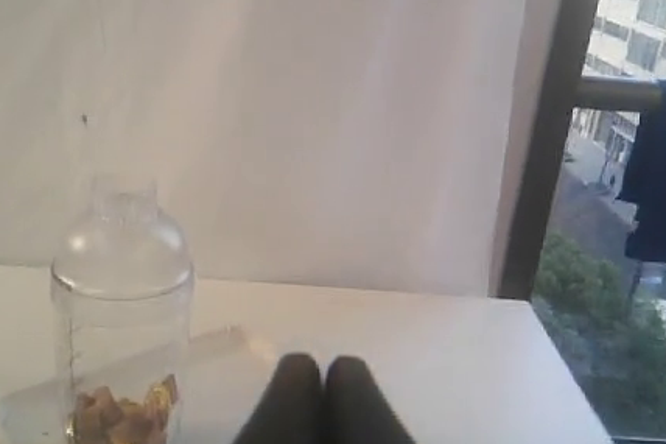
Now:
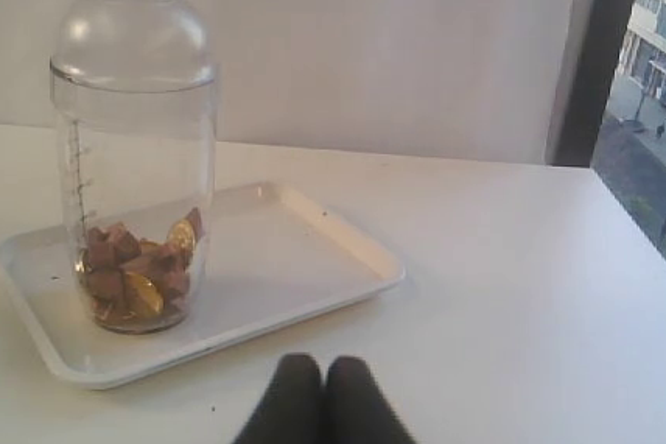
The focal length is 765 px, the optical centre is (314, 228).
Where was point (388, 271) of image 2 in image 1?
hidden
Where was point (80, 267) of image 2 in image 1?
[69, 431]
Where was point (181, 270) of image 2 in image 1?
[158, 432]
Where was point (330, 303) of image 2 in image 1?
out of view
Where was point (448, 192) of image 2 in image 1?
[399, 329]
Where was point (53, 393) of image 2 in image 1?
out of view
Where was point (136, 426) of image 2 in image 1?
out of view
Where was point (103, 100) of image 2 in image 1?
[97, 303]
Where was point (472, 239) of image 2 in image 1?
[418, 380]
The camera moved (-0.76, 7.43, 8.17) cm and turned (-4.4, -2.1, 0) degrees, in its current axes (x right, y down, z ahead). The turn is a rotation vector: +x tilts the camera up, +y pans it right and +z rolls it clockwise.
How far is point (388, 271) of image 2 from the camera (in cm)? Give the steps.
In image 1: hidden, so can't triangulate
Depth by eye ~ 53.3 cm
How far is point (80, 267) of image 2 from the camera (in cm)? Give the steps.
In image 1: (69, 431)
Lens distortion: small
Corrected for the turn = (69, 431) rotated by (4.4, 2.1, 0) degrees = (103, 367)
Disparity in y = 367 - 267 = 100 px
Pixels from centre = 367 - 228 = 139 px
Depth = (focal length * move down - pixels from centre * move ahead) / disparity = (765 * 7.43 - 139 * 8.17) / 100 = (5683.95 - 1135.63) / 100 = 4548.32 / 100 = 45.5 cm
